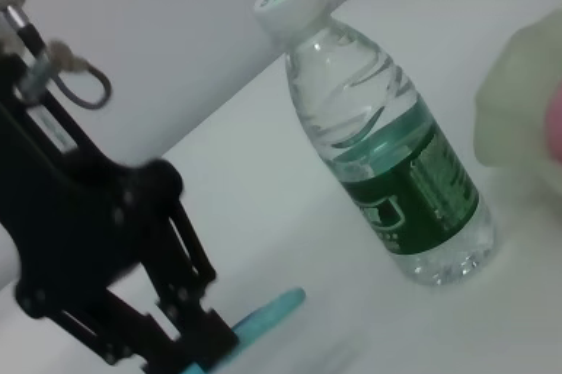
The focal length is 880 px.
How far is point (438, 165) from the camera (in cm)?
44.0
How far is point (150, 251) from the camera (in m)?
0.336
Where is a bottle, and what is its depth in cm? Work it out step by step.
Location: (390, 170)
Edges: (323, 161), (421, 98)
Size in the image = sqrt((421 - 323)^2 + (161 - 98)^2) = 117 px
Real size ≈ 5.8 cm
Distance from the camera = focal length * real size / size in the image = 880 * 5.8 / 117 = 43.6 cm
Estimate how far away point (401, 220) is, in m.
0.447
